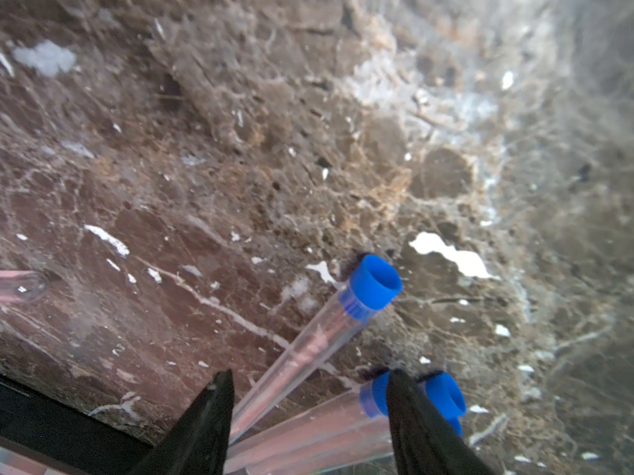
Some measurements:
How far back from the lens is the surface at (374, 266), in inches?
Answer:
It's about 3.8in away.
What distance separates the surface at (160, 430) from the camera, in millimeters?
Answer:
It's roughly 199mm from the lens.
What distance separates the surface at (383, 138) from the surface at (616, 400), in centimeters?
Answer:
That's roughly 15.3cm.
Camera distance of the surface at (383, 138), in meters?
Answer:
Close to 0.077m.
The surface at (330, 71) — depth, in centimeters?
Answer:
7.0cm or so.
